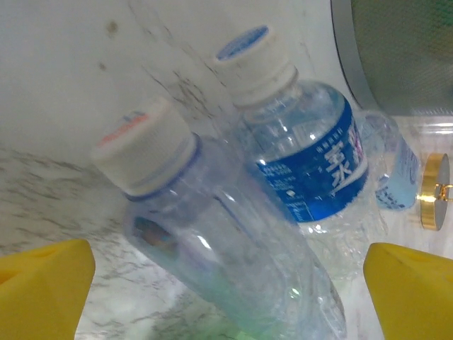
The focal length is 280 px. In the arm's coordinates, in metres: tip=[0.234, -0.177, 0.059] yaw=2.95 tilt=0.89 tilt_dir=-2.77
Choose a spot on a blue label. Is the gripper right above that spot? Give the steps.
Blue label: at (311, 163)
Spot straight below the gripper: (204, 245)
Offset right in the image ~ 0.044 m
Offset up in the image ~ 0.031 m
Image right, in the arm's axes = (cos(yaw), sin(yaw)) = (cos(2.95), sin(2.95)) = (-0.982, 0.190)
Image up, in the arm's axes = (-sin(yaw), cos(yaw)) = (-0.190, -0.982)
Move = offset right * image right + offset up * image up = 0.044 * (-0.982, 0.190) + 0.031 * (-0.190, -0.982) = (-0.049, -0.022) m
Goal = tip + move = (0.234, -0.177) + (-0.049, -0.022) = (0.185, -0.199) m
Length of the move = sqrt((-0.049)**2 + (-0.022)**2) = 0.054 m
Lined up (within 0.02 m)? 0.054 >= 0.02, so no
